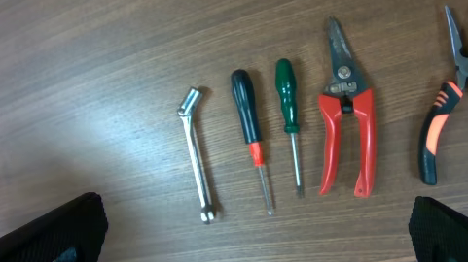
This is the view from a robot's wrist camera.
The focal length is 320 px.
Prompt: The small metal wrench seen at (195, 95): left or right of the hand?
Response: Left.

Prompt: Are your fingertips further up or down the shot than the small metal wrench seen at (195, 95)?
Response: Down.

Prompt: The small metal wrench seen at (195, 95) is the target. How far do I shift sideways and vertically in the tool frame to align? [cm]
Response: Left: 6.9 centimeters, down: 7.0 centimeters.

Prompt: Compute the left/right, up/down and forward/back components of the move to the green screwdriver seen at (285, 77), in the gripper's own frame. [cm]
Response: Right: 2.6 centimeters, down: 4.2 centimeters, forward: 21.7 centimeters.

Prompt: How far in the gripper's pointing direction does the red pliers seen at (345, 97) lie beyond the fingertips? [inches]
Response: Approximately 7.9 inches.

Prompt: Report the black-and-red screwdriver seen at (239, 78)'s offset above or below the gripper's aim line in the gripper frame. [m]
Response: Down: 0.047 meters.

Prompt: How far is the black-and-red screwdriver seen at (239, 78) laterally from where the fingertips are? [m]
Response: Left: 0.020 meters.

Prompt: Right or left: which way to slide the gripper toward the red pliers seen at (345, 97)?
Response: Right.

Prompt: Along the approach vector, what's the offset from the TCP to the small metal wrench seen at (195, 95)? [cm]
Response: Approximately 23.6 centimeters.

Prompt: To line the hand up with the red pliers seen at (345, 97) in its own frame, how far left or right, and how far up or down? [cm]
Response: Right: 8.2 centimeters, down: 5.5 centimeters.

